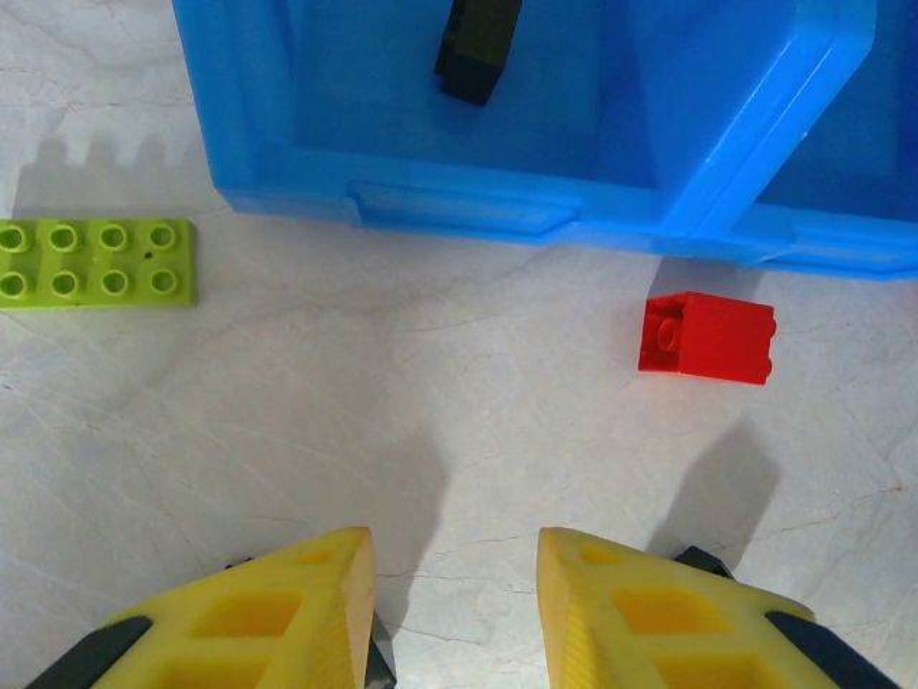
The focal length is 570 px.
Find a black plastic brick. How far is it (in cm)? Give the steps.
Location: (476, 43)
Opposite edges: (442, 37), (507, 55)
Span in pixels = sqrt((507 - 442)^2 + (55 - 37)^2) = 67 px
Real span: about 2.5 cm
Depth = focal length * real span / span in pixels = 570 * 2.5 / 67 = 21.3 cm
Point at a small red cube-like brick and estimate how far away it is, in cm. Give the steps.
Location: (707, 339)
Opposite edges: (703, 378), (713, 296)
Span in pixels = sqrt((713 - 703)^2 + (378 - 296)^2) = 83 px
Real span: about 3.2 cm
Depth = focal length * real span / span in pixels = 570 * 3.2 / 83 = 22.0 cm
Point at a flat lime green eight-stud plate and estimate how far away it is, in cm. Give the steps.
Location: (95, 261)
Opposite edges: (97, 219), (99, 306)
Span in pixels = sqrt((99 - 97)^2 + (306 - 219)^2) = 87 px
Real span: about 3.1 cm
Depth = focal length * real span / span in pixels = 570 * 3.1 / 87 = 20.3 cm
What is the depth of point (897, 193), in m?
0.263
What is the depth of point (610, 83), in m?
0.228
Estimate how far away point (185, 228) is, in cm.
20.3
